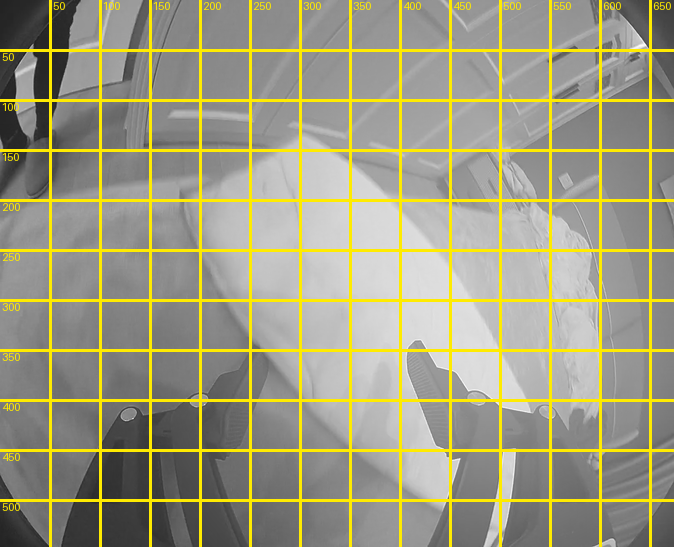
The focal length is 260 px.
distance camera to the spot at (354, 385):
5.4 inches
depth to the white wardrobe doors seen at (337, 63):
21.7 inches
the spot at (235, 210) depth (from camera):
5.1 inches
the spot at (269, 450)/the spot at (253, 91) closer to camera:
the spot at (269, 450)
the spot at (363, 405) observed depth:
5.4 inches
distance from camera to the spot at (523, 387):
14.0 inches
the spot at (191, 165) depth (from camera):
25.4 inches
